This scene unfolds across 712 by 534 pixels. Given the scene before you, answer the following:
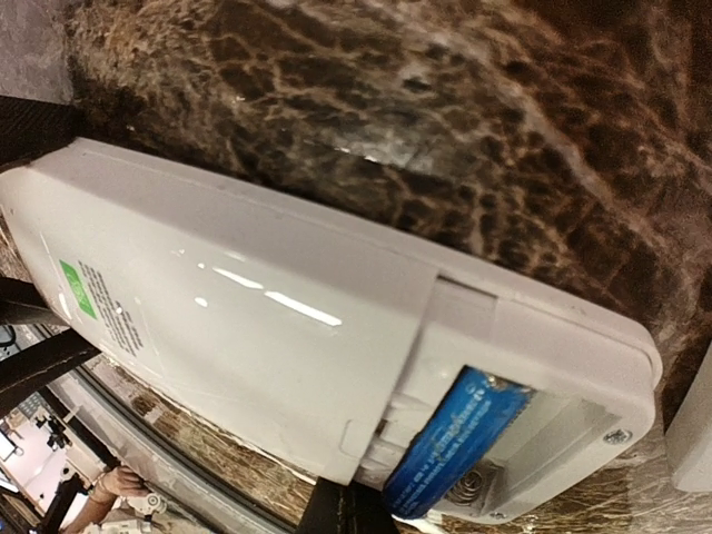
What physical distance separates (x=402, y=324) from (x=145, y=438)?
28.0 cm

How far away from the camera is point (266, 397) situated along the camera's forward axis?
0.185 ft

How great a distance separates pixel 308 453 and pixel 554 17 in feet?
0.24

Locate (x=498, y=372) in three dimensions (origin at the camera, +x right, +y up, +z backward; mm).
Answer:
(17, -11, -38)

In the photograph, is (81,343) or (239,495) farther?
(239,495)

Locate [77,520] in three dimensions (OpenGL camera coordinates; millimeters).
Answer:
(-663, -623, -634)

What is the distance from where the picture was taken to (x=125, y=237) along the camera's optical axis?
4.9cm

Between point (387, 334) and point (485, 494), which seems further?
point (485, 494)

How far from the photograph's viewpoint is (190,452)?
193mm

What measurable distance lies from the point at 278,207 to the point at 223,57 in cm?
2.3

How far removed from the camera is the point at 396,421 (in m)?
0.05

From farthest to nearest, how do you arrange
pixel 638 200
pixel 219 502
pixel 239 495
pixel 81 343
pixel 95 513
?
pixel 95 513 > pixel 219 502 > pixel 239 495 > pixel 81 343 > pixel 638 200

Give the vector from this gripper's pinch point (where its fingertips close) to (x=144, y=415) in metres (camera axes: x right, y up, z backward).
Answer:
(-0.122, -0.037, -0.102)

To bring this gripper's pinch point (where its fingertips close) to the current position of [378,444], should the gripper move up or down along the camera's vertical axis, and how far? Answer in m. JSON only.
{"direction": "up", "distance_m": 0.024}

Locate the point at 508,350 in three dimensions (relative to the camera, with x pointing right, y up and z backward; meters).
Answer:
(0.017, -0.009, -0.037)

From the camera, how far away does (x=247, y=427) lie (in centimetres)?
6.8

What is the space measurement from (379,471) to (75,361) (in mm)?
89

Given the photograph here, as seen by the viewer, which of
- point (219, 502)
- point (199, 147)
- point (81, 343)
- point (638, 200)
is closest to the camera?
point (638, 200)

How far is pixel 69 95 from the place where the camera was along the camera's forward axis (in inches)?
2.52

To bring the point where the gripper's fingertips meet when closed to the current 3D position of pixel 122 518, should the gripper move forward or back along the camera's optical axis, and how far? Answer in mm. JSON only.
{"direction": "forward", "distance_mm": 566}

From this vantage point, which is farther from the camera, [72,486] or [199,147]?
[72,486]

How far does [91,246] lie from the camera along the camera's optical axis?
0.178 ft

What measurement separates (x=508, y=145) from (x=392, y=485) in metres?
0.06

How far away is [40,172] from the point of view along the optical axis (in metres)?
0.05

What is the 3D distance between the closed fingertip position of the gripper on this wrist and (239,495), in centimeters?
16.2

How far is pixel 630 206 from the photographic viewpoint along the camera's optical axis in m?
0.03

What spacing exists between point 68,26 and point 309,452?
3.84 inches
